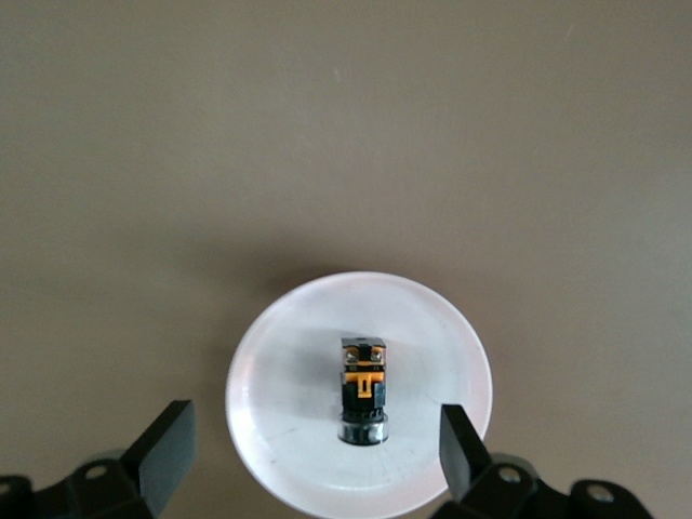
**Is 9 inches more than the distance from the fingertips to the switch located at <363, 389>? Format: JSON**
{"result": true}

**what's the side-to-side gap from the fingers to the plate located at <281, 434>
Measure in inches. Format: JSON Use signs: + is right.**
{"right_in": -1.5}

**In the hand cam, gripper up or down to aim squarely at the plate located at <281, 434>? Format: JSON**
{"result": "down"}

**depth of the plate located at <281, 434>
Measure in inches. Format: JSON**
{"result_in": 12.1}

